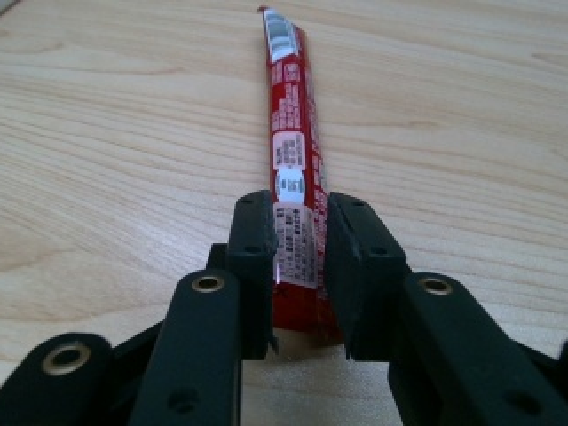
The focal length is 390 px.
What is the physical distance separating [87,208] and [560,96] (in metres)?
0.199

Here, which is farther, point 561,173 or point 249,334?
point 561,173

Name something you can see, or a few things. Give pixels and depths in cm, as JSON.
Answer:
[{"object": "red stick packet", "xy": [288, 107], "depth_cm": 13.9}]

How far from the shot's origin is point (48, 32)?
0.188 meters

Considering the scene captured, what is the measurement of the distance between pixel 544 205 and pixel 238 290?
0.125 meters

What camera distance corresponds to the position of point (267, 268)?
7.4 centimetres

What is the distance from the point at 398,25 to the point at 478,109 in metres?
0.065

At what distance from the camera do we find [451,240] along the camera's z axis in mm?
132

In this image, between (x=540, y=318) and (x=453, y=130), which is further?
(x=453, y=130)

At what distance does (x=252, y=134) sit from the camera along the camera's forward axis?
0.154 m

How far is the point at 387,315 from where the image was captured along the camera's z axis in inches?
3.02

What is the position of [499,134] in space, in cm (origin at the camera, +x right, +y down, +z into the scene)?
(8.7, -3.2, 15.9)

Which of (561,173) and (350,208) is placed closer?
(350,208)

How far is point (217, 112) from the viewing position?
0.525ft

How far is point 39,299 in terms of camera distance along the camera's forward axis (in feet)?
0.376

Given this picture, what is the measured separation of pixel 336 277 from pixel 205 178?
0.241 feet

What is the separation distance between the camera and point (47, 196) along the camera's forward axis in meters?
0.135

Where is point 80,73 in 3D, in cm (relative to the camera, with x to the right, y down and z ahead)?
(-9.3, -6.4, 17.2)
